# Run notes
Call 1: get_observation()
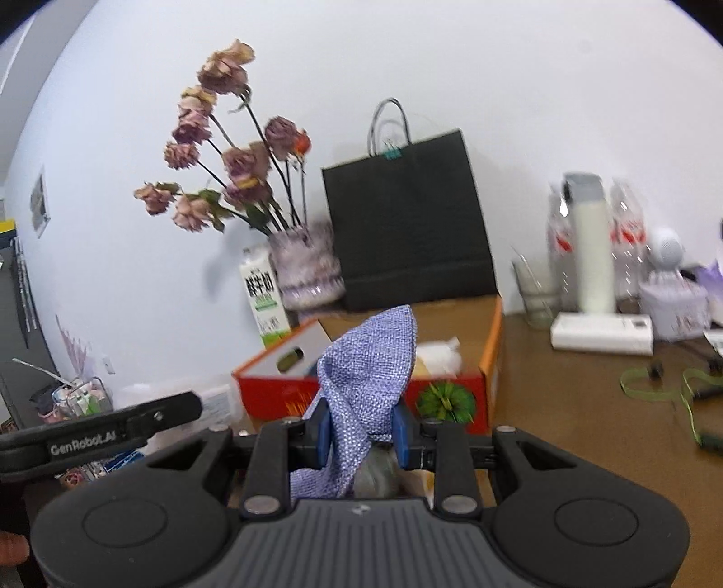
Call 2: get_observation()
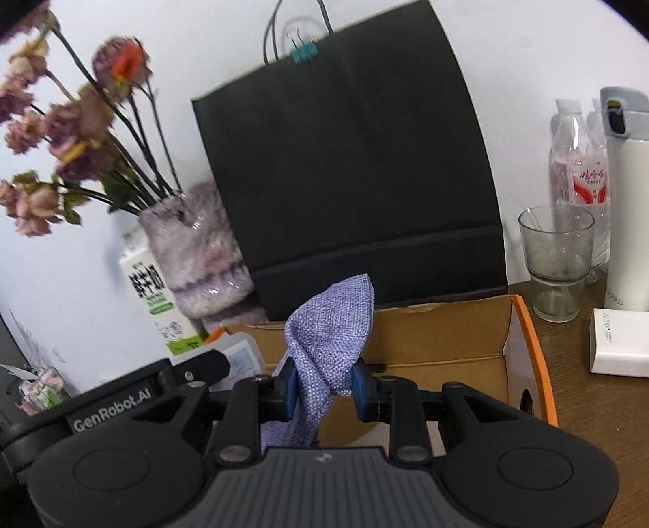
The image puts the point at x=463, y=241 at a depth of 237mm.
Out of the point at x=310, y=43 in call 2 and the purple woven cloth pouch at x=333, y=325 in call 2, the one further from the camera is the point at x=310, y=43 in call 2.
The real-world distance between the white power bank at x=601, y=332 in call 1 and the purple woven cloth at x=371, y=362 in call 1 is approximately 371mm.
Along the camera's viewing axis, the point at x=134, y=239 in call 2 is 374mm out.
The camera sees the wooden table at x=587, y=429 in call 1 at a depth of 255mm.
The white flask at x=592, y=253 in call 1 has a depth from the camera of 388mm.
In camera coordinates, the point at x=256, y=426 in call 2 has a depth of 68mm.
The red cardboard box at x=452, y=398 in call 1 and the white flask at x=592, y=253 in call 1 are 311mm apart.
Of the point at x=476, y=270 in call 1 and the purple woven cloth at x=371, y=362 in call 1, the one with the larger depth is the point at x=476, y=270 in call 1.
